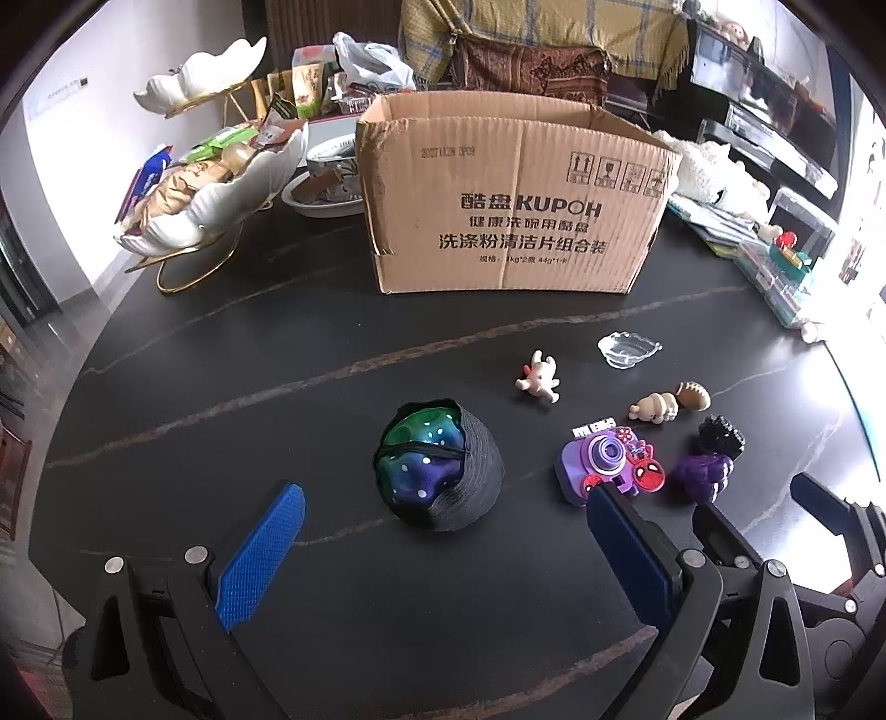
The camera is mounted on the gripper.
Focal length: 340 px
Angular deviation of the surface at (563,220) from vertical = 2°
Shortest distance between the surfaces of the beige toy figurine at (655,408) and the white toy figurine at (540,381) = 5 centimeters
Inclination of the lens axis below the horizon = 52°
